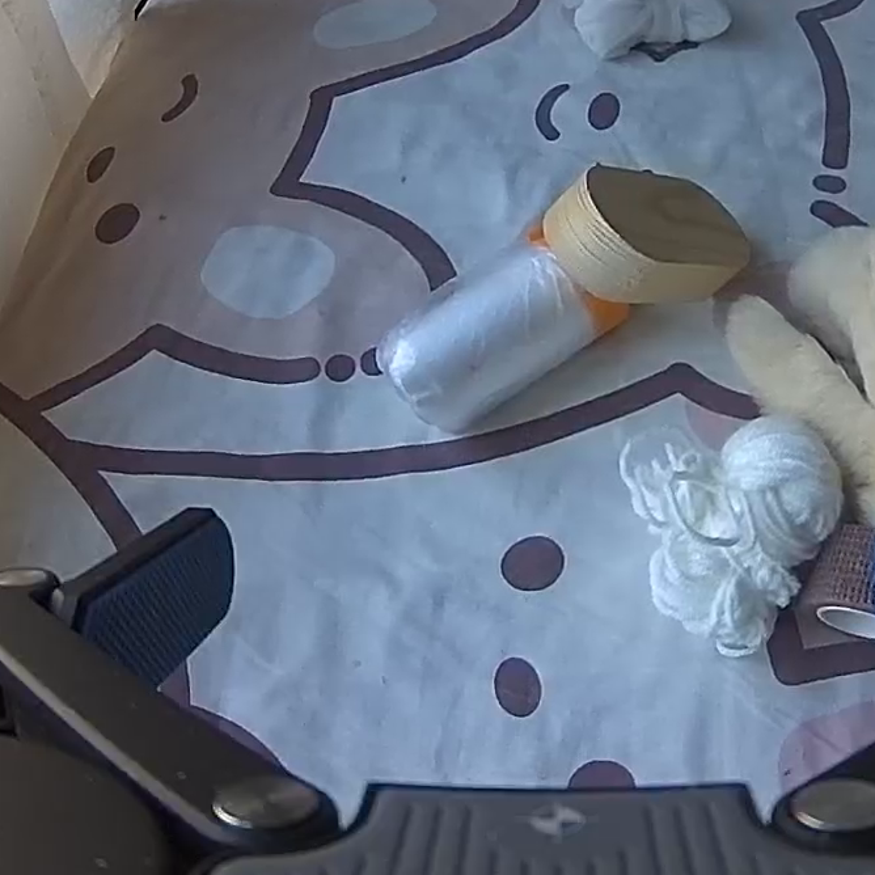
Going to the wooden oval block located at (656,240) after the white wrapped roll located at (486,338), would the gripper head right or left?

right

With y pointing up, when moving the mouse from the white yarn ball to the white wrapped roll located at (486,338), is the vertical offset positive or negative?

positive

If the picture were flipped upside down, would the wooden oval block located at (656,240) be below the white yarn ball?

yes

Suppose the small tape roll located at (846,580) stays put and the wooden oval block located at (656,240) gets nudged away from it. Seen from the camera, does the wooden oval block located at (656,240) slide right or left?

left

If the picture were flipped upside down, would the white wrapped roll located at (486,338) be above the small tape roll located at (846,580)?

no

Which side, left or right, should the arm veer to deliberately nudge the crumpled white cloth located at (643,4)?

right

